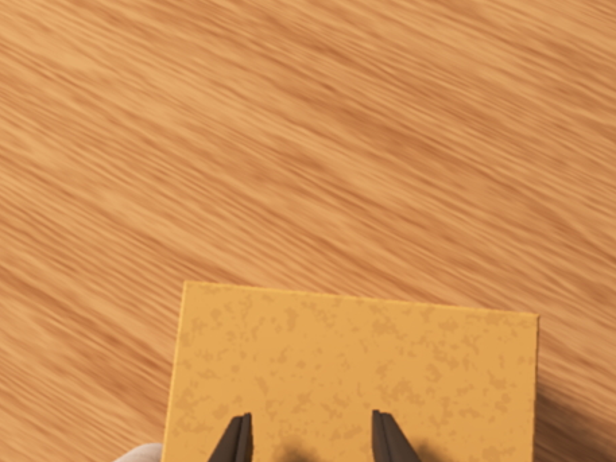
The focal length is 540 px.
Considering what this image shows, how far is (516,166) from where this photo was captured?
0.684 feet

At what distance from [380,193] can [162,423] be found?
12.0 cm

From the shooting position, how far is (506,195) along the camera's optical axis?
207mm

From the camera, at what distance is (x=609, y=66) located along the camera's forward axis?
0.214 m

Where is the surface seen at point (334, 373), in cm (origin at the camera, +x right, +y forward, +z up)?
(0.6, 12.3, -3.3)

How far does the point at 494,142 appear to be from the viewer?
0.211 metres

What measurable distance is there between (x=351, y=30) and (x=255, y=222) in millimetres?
88

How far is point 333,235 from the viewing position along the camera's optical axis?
0.207 metres

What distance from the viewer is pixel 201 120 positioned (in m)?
0.217

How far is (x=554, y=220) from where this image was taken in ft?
0.671

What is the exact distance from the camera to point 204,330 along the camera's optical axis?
4.96 inches

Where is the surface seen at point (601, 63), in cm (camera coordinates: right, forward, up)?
(11.5, 21.5, 6.5)
